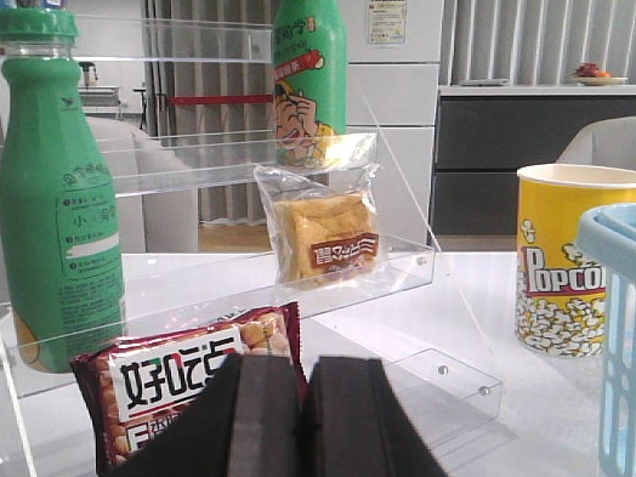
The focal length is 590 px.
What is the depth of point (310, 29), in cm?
49.5
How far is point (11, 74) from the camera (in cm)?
32.4
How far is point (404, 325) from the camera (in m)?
0.682
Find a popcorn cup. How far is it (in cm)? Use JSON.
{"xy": [561, 284], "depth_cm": 57.7}
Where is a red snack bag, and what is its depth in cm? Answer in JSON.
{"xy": [137, 384], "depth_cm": 33.0}
